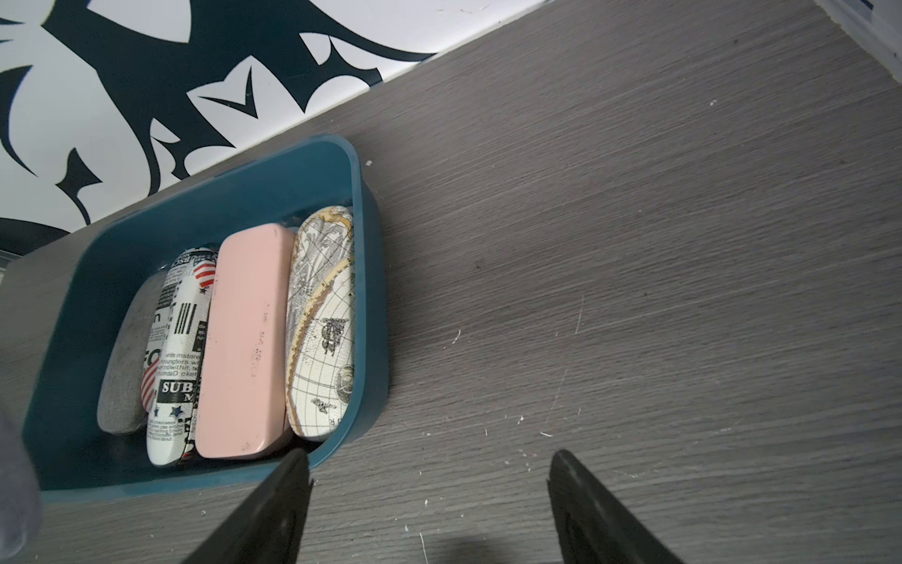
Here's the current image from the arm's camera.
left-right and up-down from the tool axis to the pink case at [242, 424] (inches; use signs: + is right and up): [-5.2, -3.4]
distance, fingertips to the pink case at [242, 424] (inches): 7.2
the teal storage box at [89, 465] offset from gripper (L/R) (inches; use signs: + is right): -12.9
